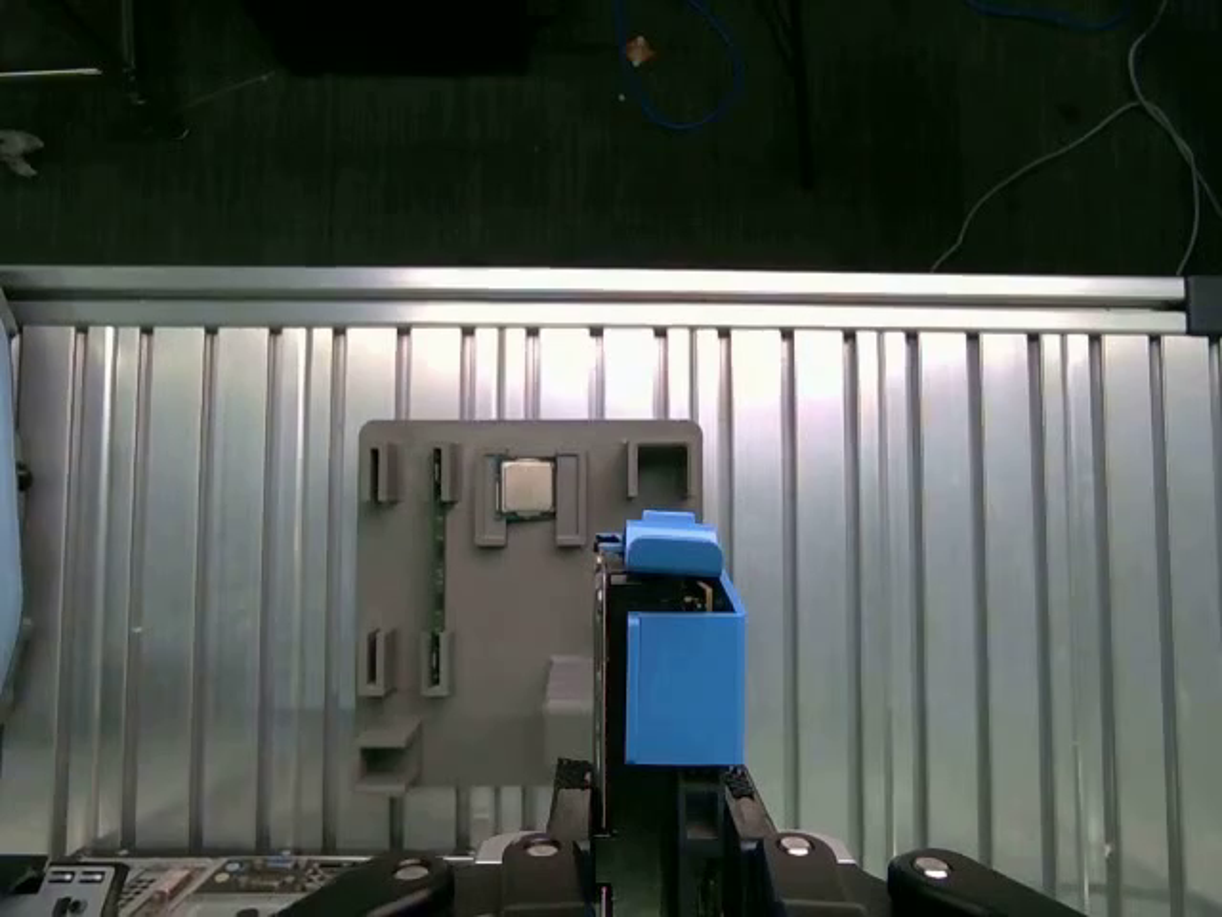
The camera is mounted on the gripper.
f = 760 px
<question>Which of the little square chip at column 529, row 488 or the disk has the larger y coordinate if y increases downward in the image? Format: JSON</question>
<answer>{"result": "the disk"}</answer>
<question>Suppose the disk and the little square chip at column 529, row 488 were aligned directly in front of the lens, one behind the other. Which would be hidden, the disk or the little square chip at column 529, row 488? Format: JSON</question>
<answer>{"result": "the little square chip"}</answer>
